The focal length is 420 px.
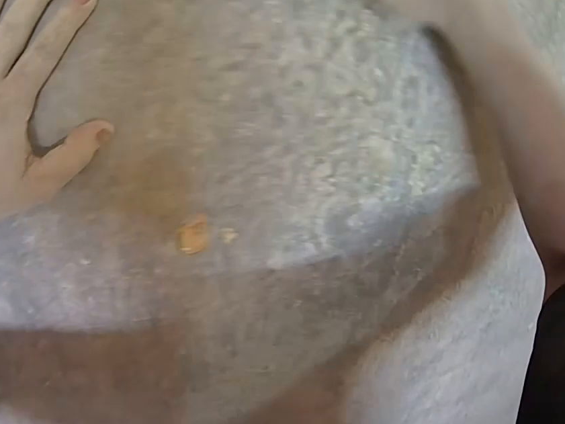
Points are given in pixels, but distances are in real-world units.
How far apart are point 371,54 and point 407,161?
9.5cm

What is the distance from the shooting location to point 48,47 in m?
0.186

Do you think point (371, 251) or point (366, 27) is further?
point (371, 251)

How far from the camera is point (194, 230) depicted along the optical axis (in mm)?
294

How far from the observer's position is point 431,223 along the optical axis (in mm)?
372

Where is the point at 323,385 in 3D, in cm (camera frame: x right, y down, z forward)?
(5.6, 20.0, 45.3)

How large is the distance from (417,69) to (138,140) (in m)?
0.209

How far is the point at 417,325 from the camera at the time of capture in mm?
450

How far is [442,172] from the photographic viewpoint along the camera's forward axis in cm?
34.5

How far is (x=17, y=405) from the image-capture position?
0.346 meters

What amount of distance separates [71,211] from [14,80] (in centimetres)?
10.2

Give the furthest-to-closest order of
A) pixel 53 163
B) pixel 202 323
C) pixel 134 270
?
pixel 202 323 > pixel 134 270 > pixel 53 163

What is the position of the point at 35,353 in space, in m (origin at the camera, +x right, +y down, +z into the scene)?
(-0.214, 0.138, 0.313)

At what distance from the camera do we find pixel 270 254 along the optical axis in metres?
0.327

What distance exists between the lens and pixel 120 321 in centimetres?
32.0

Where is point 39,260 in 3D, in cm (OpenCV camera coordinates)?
(-17.7, 4.1, 26.9)

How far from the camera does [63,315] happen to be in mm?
299

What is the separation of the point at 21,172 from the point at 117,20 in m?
0.107

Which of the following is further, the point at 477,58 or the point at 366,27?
the point at 366,27

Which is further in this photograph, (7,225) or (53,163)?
(7,225)

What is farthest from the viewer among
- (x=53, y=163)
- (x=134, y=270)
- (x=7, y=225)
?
(x=134, y=270)

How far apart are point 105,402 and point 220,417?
5.23 inches

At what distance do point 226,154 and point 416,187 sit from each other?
0.169 m
